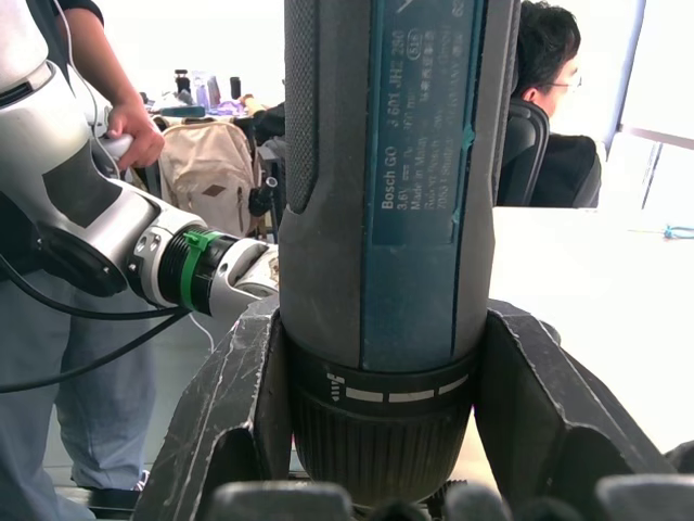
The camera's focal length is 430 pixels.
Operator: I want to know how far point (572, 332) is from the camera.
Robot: Roughly 34.3 cm
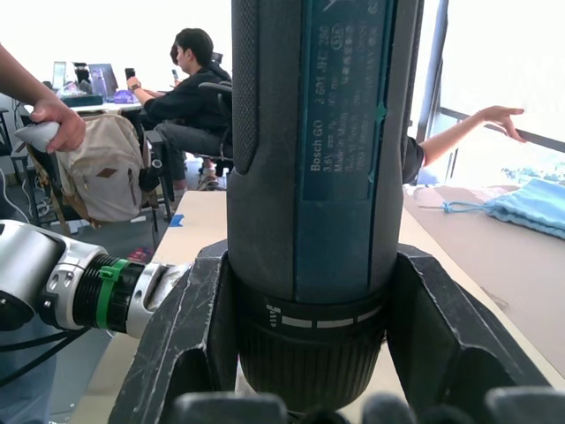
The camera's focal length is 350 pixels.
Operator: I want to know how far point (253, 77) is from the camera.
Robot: Roughly 6.1 cm
